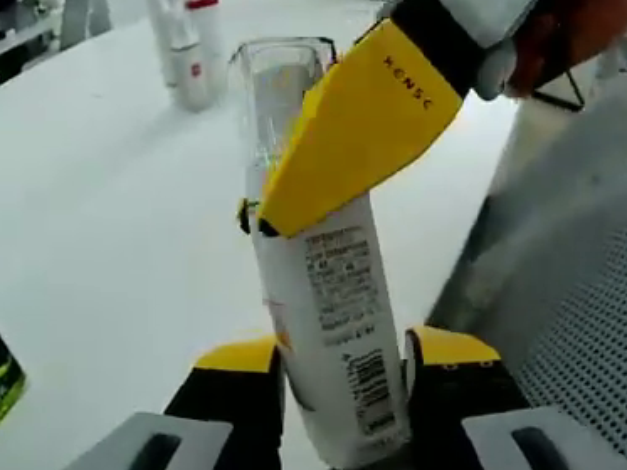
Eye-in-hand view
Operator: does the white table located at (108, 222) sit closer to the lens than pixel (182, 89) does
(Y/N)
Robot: Y
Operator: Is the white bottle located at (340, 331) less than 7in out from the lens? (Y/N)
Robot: Y
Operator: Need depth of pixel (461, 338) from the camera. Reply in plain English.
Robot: 3.9in, roughly.
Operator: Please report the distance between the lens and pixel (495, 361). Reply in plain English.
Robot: The depth is 3.3in.
